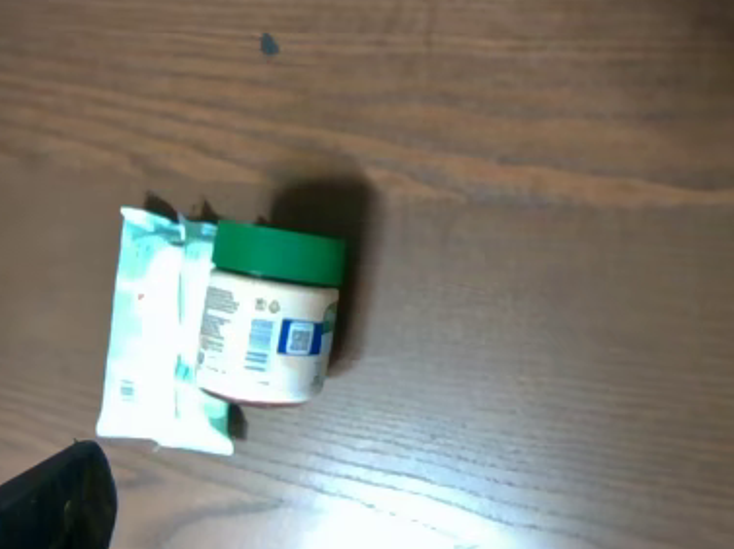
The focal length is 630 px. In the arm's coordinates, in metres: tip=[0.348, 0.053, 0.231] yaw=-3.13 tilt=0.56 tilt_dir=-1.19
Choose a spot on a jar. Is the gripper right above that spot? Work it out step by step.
Jar: pixel (273, 291)
Spot straight below the gripper: (520, 364)
Gap right in the picture ≈ -0.109 m
Gap up in the picture ≈ 0.035 m
Picture right, in the arm's axes = (cos(yaw), sin(yaw)) = (cos(-3.13), sin(-3.13)) = (-1.000, -0.012)
Picture up, in the arm's axes = (-sin(yaw), cos(yaw)) = (0.012, -1.000)
Move = gap right × picture right + gap up × picture up = -0.109 × (-1.000, -0.012) + 0.035 × (0.012, -1.000) = (0.109, -0.034) m
Target = tip + move = (0.348, 0.053) + (0.109, -0.034) = (0.457, 0.019) m
Length of the move = √(0.109² + (-0.034)²) = 0.114 m
Lined up (within 0.02 m)? 0.114 ≥ 0.02, so no
